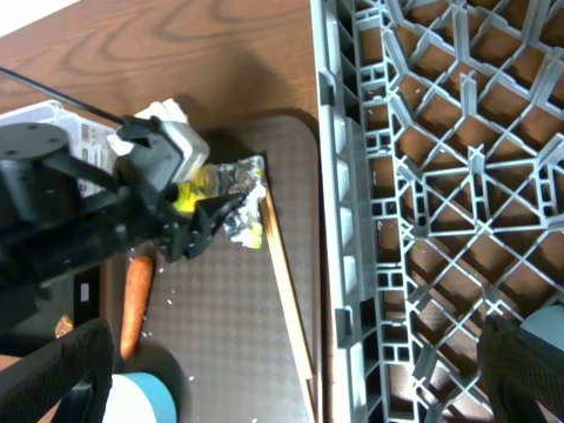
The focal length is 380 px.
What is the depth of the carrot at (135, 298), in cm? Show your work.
Real span ~ 13.6 cm
Endpoints: (123, 356), (144, 256)
Span in pixels = sqrt((144 - 123)**2 + (356 - 256)**2) = 102 px
Distance = focal length * real span / span in pixels = 380 * 13.6 / 102 = 50.7 cm
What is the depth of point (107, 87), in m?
0.562
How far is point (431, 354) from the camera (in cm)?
33.3
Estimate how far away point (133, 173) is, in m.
0.338
